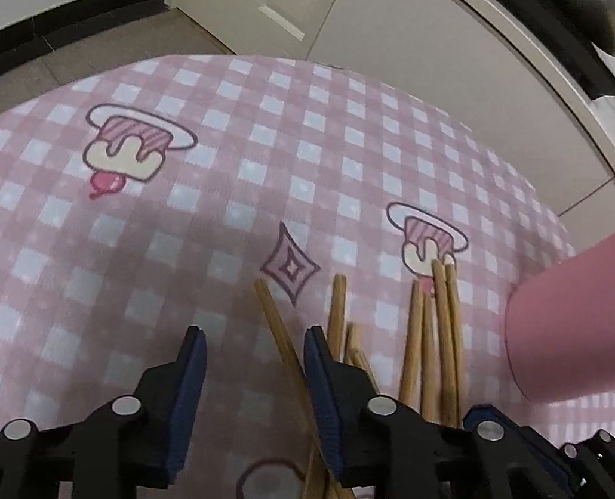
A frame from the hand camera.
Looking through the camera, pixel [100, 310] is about 11.3 centimeters away.
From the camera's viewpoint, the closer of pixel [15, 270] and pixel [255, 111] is pixel [15, 270].
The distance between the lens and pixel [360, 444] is 7.4 centimeters.
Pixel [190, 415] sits 8.3 centimeters from the camera.
